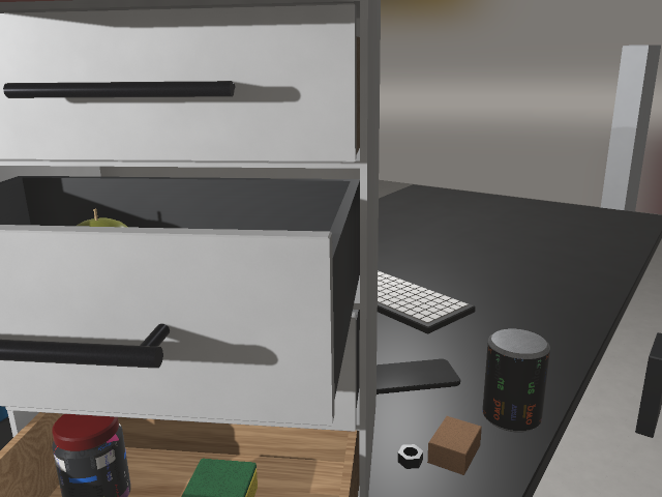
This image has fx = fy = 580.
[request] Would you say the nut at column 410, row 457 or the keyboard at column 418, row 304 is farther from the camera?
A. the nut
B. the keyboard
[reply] B
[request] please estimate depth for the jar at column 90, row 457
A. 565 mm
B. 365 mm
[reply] A
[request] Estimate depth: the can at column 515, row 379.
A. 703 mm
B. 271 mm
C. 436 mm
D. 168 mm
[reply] A
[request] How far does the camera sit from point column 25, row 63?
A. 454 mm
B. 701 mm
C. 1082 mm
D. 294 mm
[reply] A
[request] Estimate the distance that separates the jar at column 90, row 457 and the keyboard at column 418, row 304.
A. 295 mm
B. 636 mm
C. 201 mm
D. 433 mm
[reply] B
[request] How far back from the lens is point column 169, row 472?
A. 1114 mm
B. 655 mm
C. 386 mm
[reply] B
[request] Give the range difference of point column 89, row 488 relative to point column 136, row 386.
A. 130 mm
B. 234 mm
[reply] B
